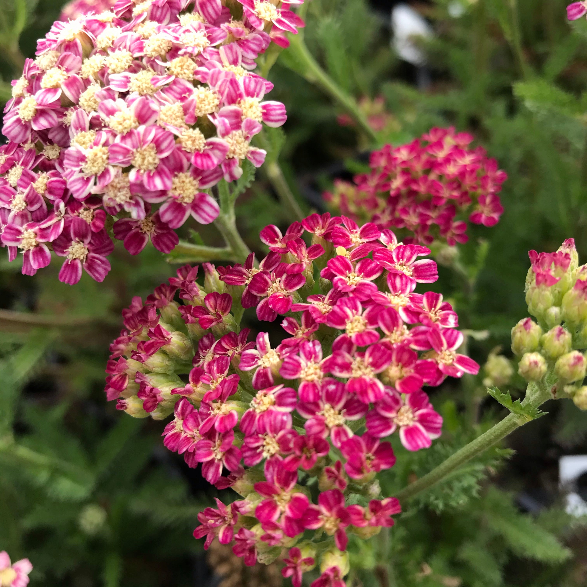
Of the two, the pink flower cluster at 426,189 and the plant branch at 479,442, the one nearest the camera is the plant branch.
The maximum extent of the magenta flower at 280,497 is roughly 0.5 inches.
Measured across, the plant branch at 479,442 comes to 0.1 inches.
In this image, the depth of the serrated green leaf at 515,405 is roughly 5.9 inches.
